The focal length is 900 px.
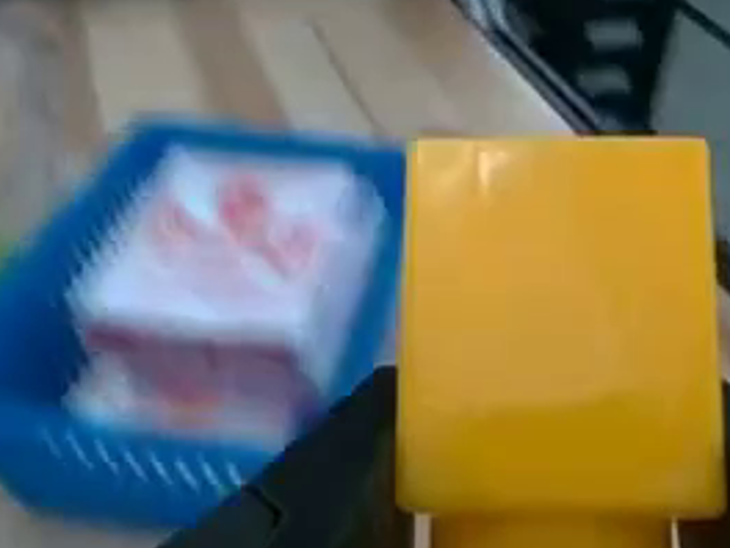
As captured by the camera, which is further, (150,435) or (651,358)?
(150,435)

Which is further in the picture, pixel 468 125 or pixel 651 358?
pixel 468 125

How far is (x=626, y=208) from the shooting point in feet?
0.286

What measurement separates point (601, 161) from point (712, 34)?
2.866m

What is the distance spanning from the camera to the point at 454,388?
0.282 ft

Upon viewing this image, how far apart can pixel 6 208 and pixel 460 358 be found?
35.7cm

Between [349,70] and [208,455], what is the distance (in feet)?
1.073

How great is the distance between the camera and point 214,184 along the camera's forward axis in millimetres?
310

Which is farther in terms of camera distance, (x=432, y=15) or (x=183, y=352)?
(x=432, y=15)

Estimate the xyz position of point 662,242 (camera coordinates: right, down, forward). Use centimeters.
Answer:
(2.9, -0.3, 8.6)

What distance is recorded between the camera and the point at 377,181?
0.326 meters

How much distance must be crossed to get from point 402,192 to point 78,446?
0.141 metres

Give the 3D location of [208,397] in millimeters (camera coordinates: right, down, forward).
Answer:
(-44, 36, 268)

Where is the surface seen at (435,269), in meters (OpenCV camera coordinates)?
(0.007, 0.000, 0.089)

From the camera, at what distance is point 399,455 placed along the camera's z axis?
0.280ft

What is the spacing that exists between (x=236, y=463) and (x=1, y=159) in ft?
0.862

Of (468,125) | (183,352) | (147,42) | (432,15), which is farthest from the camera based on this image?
(432,15)

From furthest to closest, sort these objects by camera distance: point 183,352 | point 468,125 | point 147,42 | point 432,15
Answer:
point 432,15, point 147,42, point 468,125, point 183,352

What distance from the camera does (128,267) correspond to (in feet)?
0.903

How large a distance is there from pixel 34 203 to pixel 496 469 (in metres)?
0.362

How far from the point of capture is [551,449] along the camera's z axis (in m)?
0.083

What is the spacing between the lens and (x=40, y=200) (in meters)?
0.407

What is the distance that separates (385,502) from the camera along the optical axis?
0.262ft
